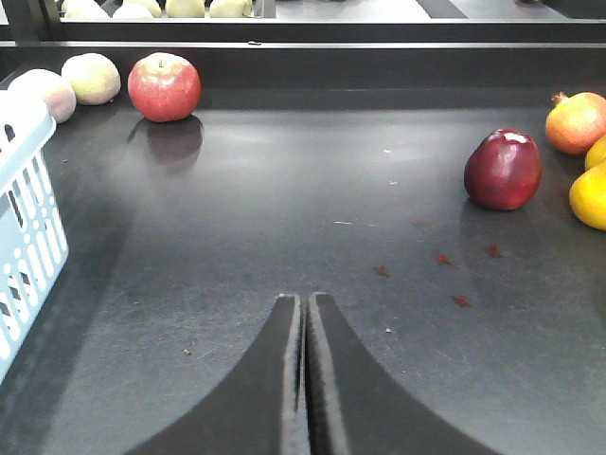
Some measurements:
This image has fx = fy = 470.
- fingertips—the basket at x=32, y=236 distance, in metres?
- Approx. 0.341 metres
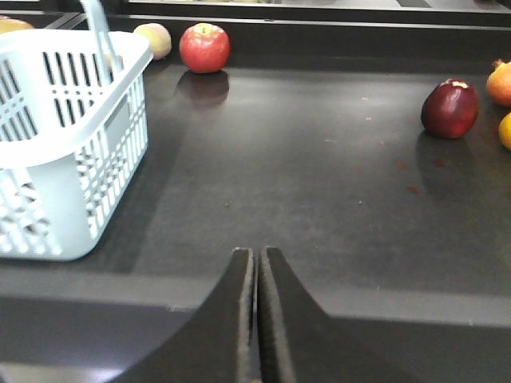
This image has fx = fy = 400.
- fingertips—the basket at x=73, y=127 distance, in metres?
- Approx. 0.258 metres
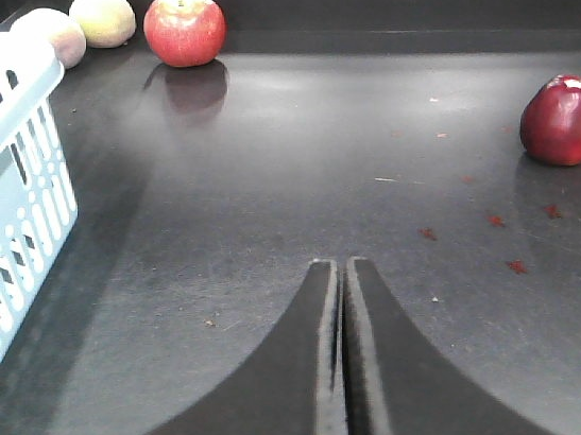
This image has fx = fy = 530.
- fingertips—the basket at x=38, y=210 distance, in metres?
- Approx. 0.345 metres
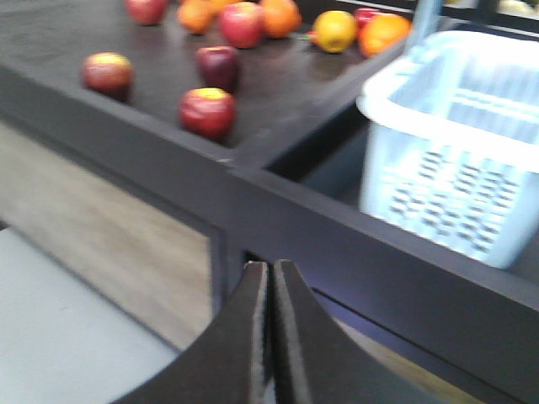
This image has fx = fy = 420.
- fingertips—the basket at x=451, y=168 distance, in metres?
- Approx. 0.297 metres
